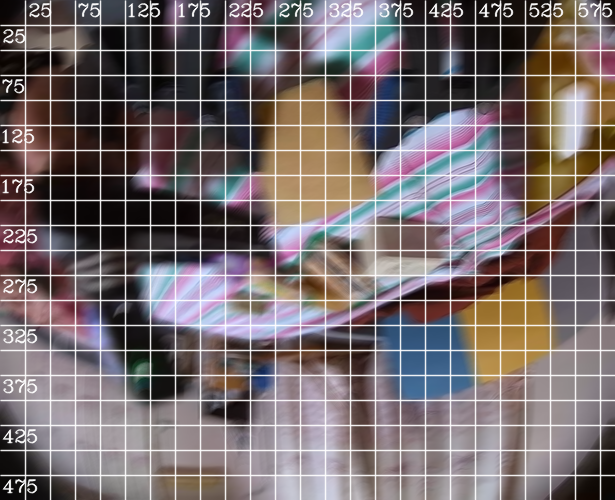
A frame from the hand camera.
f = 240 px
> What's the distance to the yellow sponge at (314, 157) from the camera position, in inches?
3.9 in
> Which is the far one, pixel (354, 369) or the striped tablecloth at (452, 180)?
Pixel (354, 369)
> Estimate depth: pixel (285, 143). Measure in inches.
4.0 in
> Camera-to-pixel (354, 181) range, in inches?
3.9 in
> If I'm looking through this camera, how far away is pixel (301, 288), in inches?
11.9 in
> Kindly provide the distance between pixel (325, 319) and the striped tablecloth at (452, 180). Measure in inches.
17.4 in
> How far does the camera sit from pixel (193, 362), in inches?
80.9 in
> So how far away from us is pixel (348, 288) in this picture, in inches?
11.1 in
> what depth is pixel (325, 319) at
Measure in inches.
21.3 in
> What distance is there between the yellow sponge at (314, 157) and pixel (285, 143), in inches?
0.6 in
